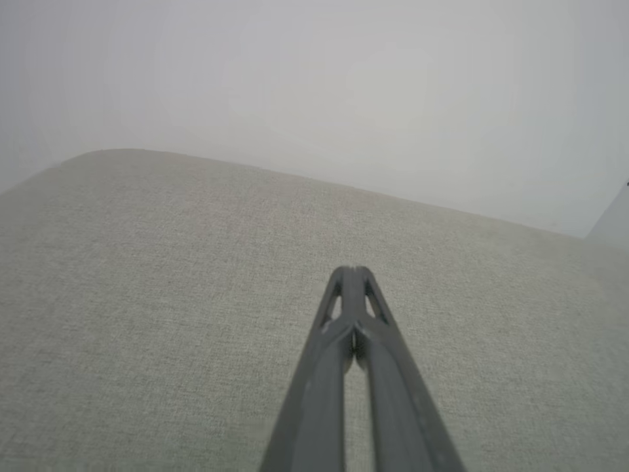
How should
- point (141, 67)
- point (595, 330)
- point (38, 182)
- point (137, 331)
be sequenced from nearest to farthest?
point (137, 331)
point (595, 330)
point (38, 182)
point (141, 67)

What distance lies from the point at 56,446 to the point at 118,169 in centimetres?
34.7

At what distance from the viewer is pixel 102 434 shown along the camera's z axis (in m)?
0.182

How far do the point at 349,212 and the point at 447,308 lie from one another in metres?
0.175

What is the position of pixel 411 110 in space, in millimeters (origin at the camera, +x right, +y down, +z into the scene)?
(185, -242, 592)

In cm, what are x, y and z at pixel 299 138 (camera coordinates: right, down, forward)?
(-3.1, -19.3, 63.6)

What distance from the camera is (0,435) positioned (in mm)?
175

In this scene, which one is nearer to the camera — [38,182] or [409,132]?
[38,182]

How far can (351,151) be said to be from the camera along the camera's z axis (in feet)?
2.115

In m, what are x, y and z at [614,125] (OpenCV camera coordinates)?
(0.622, -0.229, 0.577)

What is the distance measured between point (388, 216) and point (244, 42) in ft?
1.310

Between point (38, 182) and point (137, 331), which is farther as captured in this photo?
point (38, 182)

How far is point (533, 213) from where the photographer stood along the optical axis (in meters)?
0.701

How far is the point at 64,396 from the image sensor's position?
0.193 metres

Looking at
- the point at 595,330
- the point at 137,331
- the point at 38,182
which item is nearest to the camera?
the point at 137,331

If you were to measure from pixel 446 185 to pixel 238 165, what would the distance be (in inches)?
17.19

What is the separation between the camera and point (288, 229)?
35.1 cm

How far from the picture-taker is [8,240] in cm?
29.4

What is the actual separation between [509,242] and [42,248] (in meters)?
0.505

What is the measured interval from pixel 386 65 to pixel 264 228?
40.5cm

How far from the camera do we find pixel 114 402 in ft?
0.637

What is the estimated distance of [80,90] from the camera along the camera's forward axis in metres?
0.608

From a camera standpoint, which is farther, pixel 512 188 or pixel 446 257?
pixel 512 188
